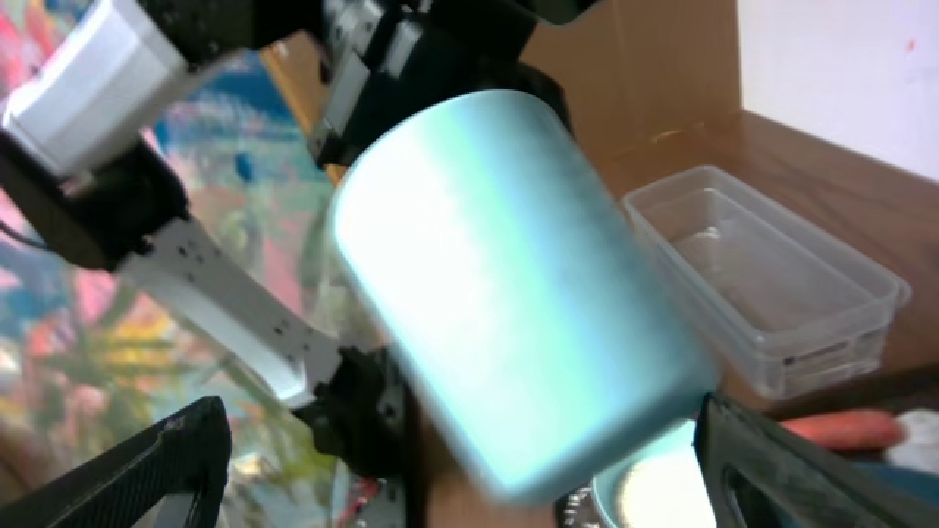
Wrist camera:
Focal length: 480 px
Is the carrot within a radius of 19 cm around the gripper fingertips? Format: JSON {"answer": false}
